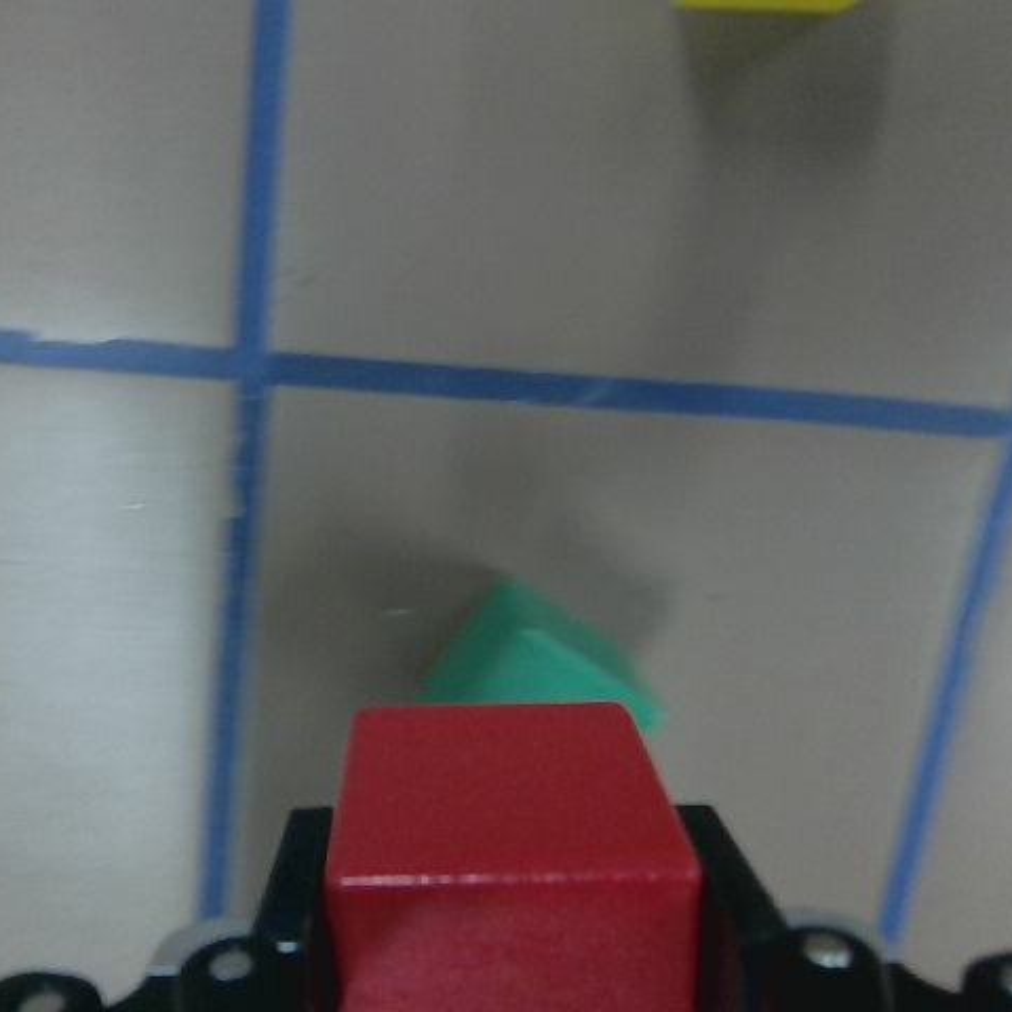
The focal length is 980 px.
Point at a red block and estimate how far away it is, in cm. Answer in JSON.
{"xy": [511, 863], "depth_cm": 12.3}
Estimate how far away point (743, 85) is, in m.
0.275
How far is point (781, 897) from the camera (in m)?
0.340
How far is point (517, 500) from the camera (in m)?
0.301
